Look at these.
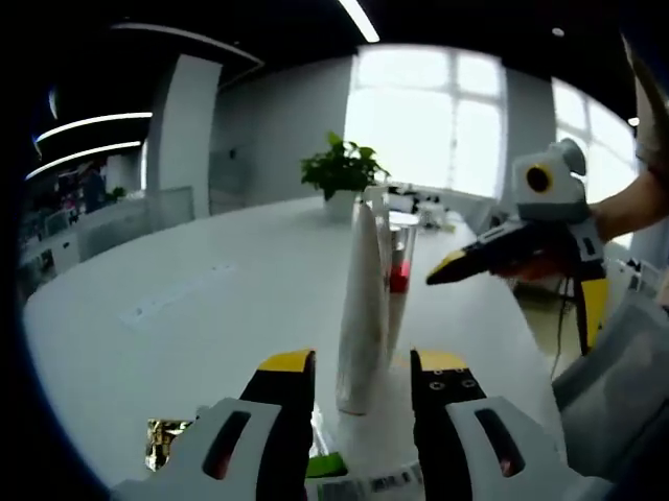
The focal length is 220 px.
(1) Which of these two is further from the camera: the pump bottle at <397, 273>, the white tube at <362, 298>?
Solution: the pump bottle
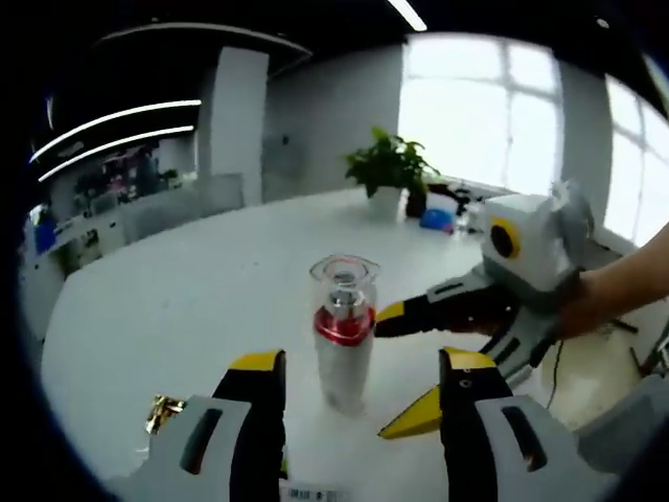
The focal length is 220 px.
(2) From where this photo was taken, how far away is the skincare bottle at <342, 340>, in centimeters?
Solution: 14.1 cm
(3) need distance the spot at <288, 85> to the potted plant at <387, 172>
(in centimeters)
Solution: 295.7 cm
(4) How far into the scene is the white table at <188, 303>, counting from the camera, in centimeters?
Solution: 32.1 cm
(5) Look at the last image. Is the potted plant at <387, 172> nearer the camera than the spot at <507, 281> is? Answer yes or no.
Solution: no
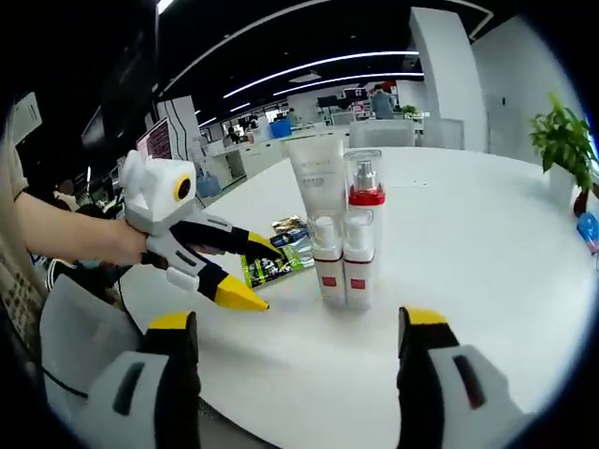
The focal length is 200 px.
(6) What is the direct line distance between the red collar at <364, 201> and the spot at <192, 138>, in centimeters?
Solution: 467.6 cm
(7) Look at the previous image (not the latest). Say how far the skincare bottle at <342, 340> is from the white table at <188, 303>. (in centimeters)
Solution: 35.5 cm
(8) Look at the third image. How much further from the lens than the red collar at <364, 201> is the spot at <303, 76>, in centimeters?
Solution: 408.4 cm
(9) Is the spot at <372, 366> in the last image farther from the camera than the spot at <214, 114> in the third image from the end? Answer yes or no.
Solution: no
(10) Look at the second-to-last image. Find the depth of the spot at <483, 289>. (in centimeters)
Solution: 15.5 cm
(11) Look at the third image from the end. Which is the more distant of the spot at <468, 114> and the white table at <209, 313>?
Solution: the spot at <468, 114>
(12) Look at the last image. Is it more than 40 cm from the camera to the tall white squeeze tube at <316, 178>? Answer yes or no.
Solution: no
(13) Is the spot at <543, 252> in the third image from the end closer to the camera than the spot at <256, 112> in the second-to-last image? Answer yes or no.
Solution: yes
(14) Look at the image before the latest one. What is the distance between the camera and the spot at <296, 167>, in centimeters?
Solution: 284.0 cm
